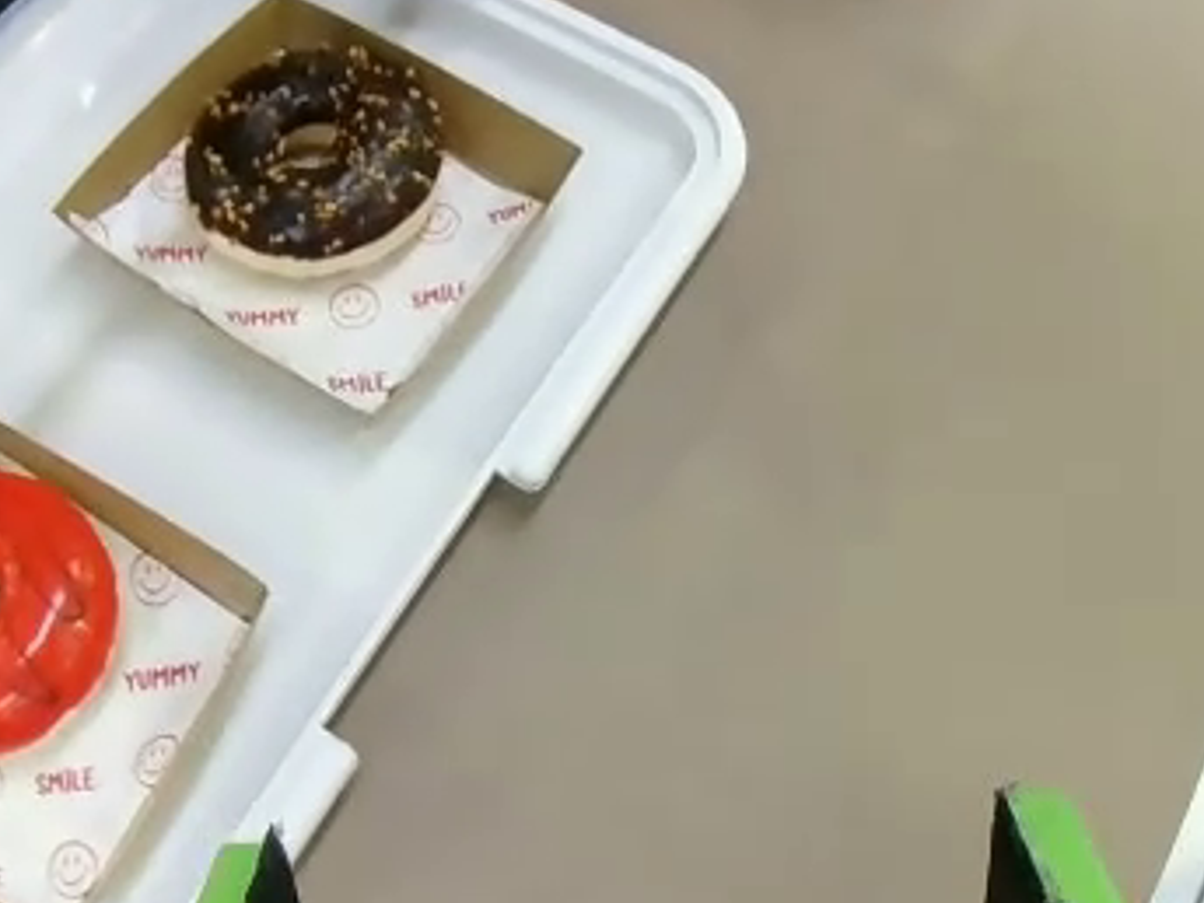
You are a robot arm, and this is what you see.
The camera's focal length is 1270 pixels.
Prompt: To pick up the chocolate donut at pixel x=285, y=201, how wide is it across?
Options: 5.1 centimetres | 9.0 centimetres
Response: 9.0 centimetres

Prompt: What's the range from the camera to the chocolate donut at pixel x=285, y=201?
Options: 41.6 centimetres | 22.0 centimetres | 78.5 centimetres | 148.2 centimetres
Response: 41.6 centimetres

